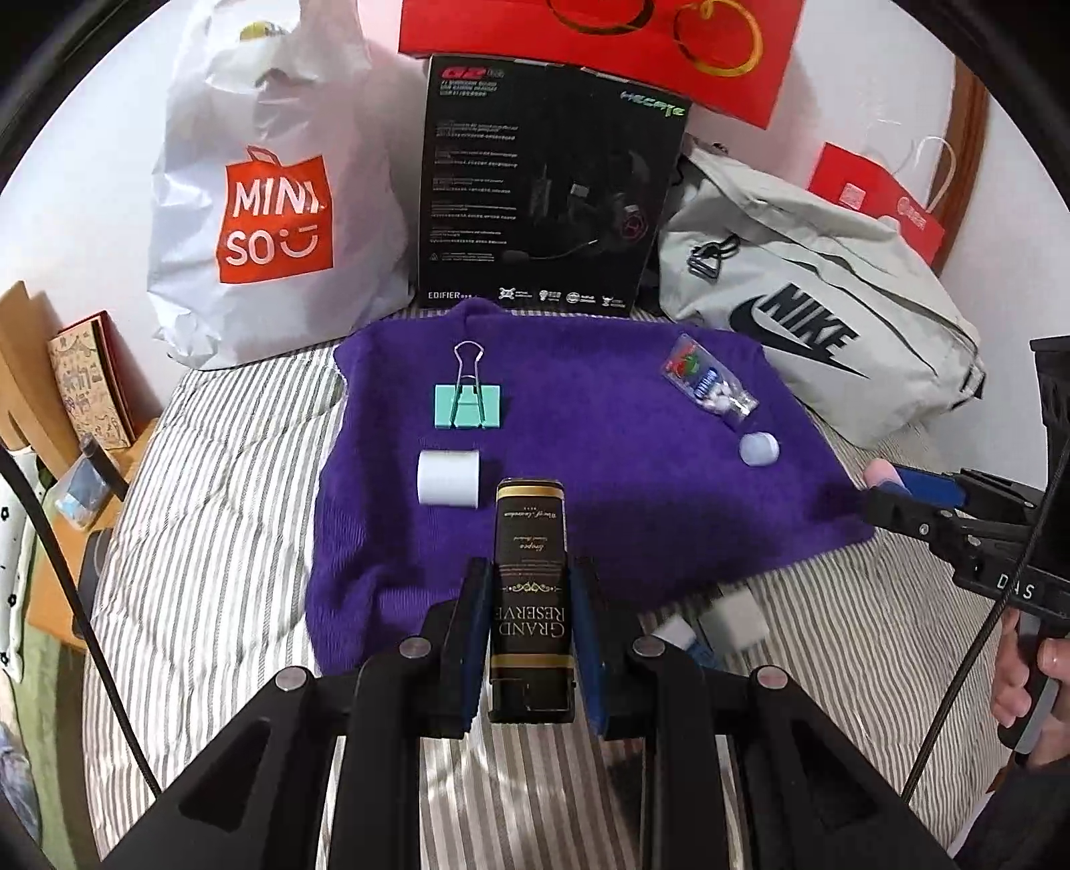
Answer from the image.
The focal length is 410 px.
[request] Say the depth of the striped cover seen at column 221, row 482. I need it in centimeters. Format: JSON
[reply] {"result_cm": 21.2}
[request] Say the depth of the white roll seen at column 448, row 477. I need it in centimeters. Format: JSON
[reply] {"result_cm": 20.2}
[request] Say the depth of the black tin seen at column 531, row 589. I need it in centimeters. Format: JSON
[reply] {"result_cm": 11.1}
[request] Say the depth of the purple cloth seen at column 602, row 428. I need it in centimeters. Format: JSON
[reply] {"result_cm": 27.4}
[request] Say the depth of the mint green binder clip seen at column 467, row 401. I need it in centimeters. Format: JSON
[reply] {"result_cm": 25.2}
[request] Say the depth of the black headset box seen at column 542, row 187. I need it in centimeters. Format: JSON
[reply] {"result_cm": 27.4}
